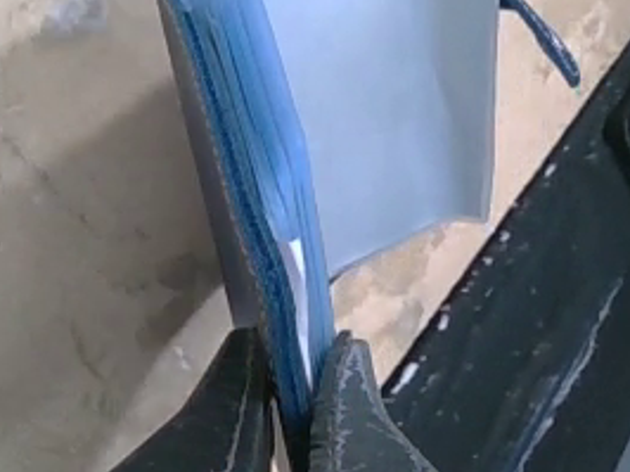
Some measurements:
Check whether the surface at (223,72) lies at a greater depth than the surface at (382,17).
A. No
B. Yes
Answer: A
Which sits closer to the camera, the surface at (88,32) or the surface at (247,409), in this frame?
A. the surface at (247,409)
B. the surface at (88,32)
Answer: A
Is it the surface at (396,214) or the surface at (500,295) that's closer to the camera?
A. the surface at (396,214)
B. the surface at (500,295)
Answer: A
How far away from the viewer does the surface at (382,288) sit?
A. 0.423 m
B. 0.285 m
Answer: B
